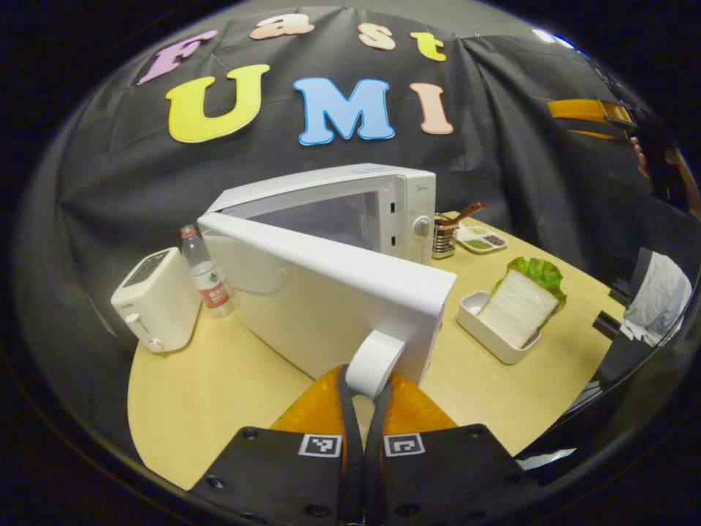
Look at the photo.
Point to the worktop, then give the depth in centimeters. <209, 388>, 29.2 cm
Estimate how far from the lens the spot at <371, 134> is. I need it in centimeters. Approximately 73.9 cm.
I'm wondering how far the spot at <319, 436> is from the door handle near <374, 364>. I need it in centimeters. Approximately 5.6 cm.
